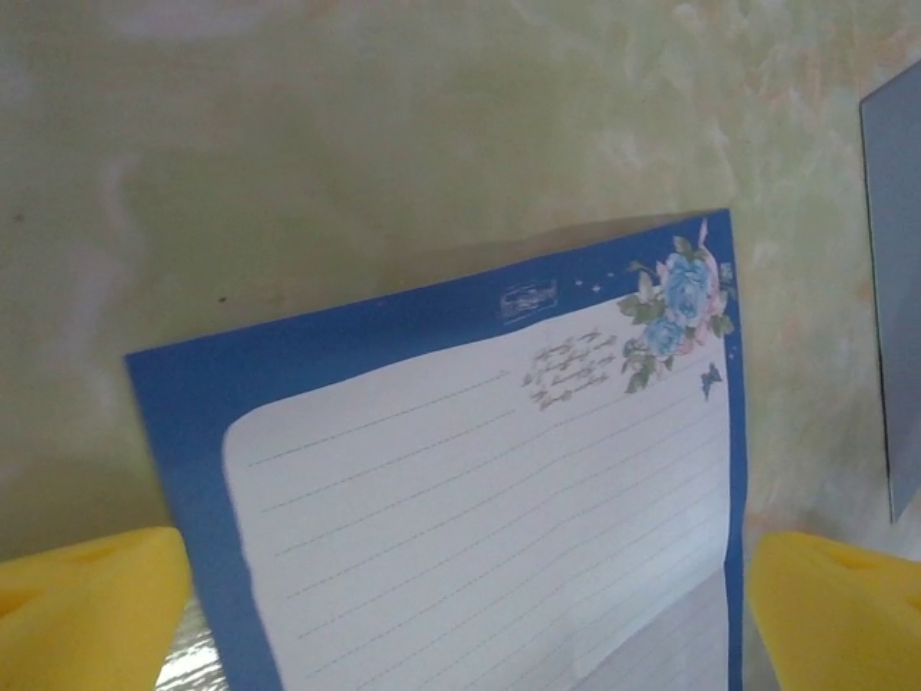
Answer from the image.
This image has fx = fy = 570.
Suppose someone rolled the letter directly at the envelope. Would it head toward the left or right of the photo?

right

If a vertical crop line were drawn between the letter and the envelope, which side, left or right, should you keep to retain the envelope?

right

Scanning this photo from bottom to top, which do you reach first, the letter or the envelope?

the letter

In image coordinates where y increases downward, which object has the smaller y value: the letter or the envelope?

the envelope

